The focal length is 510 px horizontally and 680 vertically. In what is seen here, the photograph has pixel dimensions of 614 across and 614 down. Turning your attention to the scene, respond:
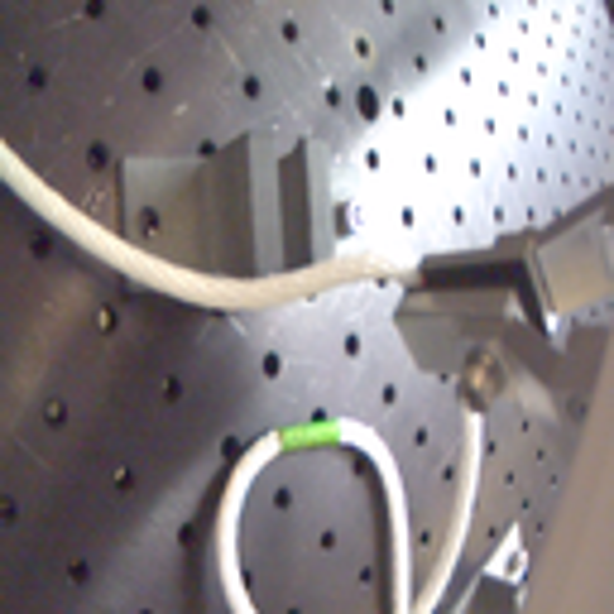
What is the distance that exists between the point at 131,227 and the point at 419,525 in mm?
147

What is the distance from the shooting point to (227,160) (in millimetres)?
134

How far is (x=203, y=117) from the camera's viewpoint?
0.147 m

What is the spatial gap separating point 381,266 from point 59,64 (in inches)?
3.81

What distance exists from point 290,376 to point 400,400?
0.174ft

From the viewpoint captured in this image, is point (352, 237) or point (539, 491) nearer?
point (352, 237)

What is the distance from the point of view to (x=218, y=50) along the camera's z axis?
0.492 ft

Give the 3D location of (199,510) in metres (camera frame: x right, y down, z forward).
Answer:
(-0.034, 0.045, 0.146)

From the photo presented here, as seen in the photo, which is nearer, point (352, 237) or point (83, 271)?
point (83, 271)

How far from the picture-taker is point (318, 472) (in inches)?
6.79

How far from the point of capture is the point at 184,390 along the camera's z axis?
5.66 inches

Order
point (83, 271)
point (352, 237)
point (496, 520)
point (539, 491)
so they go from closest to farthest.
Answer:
point (83, 271) → point (352, 237) → point (496, 520) → point (539, 491)

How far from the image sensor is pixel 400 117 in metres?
0.200

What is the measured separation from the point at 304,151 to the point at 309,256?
0.072ft

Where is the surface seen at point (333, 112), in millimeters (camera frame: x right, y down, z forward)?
(8, -54, 177)

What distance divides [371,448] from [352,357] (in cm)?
2.6

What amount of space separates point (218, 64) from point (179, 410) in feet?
0.265

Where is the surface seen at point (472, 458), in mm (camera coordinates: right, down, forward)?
(51, 35, 152)

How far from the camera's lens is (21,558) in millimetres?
114

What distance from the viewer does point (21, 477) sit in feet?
0.378

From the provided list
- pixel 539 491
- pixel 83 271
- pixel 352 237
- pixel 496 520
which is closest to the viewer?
pixel 83 271

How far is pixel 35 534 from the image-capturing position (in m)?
0.117
